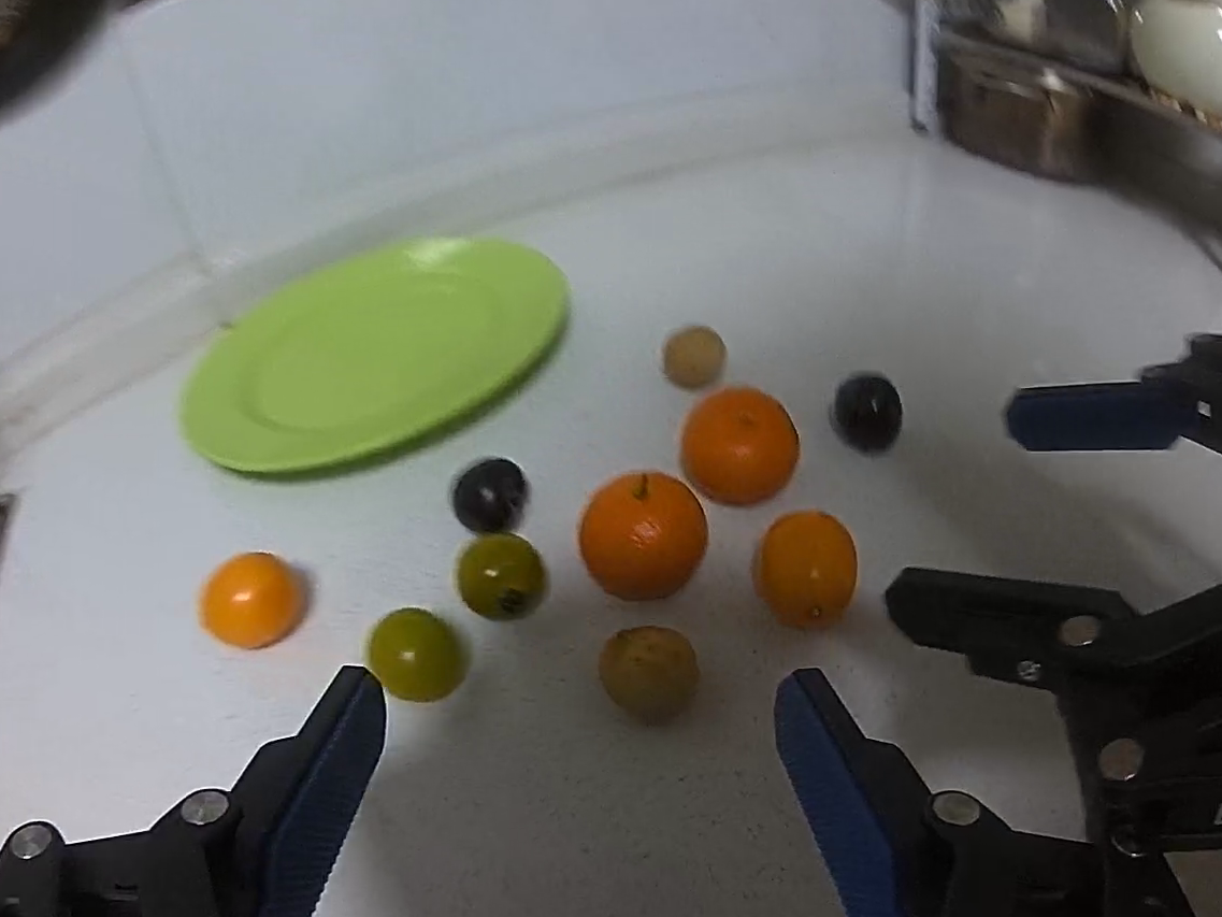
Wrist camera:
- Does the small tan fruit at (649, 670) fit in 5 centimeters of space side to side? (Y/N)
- Y
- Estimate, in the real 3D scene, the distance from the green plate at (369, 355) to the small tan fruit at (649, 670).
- 24.8 centimeters
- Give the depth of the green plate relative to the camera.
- 33.8 centimeters
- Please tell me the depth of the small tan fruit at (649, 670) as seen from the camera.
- 16.8 centimeters
